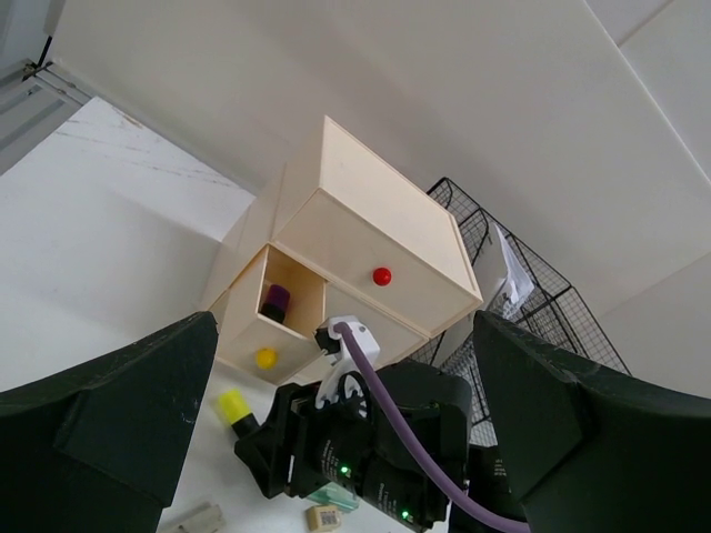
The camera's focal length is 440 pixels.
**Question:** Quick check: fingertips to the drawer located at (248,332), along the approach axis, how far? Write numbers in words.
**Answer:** eleven centimetres

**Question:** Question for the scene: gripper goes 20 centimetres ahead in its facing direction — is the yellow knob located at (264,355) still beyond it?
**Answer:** no

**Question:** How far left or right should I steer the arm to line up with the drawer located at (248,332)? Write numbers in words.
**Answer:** left: nine centimetres

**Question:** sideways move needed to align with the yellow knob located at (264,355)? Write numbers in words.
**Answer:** left: eight centimetres

